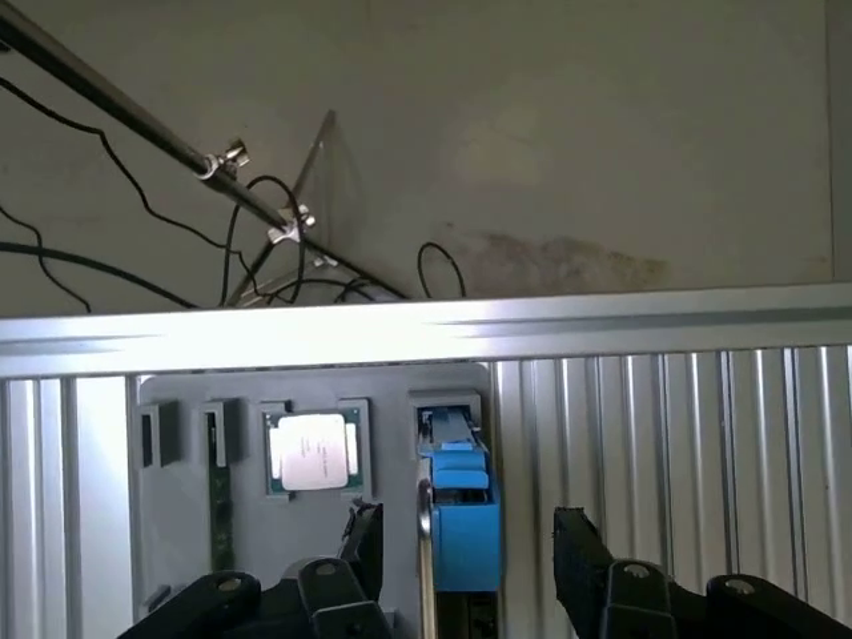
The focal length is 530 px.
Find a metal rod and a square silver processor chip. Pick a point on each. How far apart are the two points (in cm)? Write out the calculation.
Metal rod: at (21, 33), depth ≈ 27.2 cm
Square silver processor chip: at (309, 458), depth ≈ 29.4 cm
Offset in the image plane ≈ 27.0 cm
Depth offset = 29.4 − 27.2 = 2.2 cm
Distance = √(offset in the image plane² + depth offset²) = √(27.0² + 2.2²) = 27.1 cm
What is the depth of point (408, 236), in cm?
116.9
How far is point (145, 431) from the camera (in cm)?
28.7
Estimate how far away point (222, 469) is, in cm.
29.8
